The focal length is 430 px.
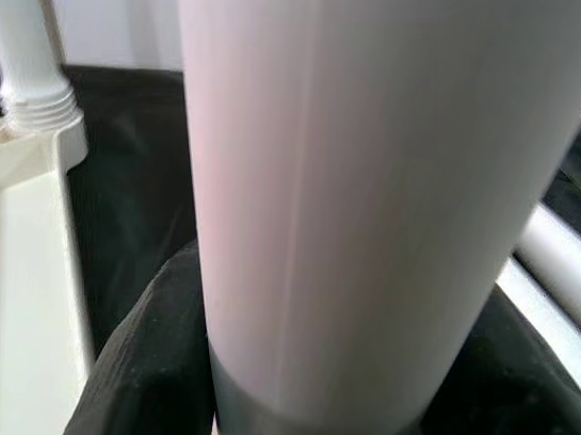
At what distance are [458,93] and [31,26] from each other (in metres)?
0.38

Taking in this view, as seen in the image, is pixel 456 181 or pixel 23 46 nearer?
pixel 456 181

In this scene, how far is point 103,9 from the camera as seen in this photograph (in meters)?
0.52

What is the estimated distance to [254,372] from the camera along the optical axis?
0.183ft

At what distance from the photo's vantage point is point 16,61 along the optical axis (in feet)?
1.08

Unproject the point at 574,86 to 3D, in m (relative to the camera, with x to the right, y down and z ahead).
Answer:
(0.029, -0.014, 0.046)

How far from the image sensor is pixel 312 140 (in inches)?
1.79

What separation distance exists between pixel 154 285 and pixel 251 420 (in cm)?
2.5

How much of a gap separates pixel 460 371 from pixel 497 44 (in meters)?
0.04

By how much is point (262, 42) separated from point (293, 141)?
1.1 centimetres

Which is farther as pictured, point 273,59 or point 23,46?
point 23,46

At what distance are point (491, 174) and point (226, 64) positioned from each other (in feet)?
0.10

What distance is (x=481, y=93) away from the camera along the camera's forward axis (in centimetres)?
4.3

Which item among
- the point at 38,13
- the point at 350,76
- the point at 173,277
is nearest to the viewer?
the point at 350,76

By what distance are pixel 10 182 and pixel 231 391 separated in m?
0.38

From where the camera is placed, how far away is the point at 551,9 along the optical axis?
0.04 meters

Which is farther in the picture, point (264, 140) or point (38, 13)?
point (38, 13)

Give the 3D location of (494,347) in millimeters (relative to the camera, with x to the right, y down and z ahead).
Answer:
(28, 18, 61)

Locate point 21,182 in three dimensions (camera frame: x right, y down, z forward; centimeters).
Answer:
(-23.2, -3.0, 36.1)

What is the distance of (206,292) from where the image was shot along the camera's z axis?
5.8 cm

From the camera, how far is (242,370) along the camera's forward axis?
5.7cm

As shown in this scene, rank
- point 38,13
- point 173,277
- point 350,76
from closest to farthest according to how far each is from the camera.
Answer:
point 350,76 < point 173,277 < point 38,13

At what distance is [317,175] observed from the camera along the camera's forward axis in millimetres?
48
